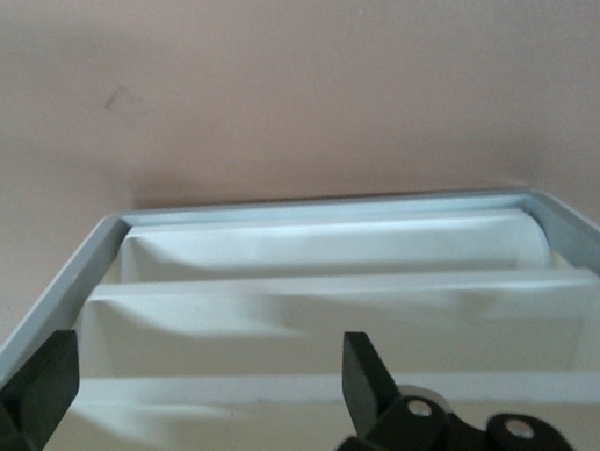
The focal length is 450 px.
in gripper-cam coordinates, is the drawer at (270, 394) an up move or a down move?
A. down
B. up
A. down
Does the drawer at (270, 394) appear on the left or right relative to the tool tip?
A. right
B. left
A. right
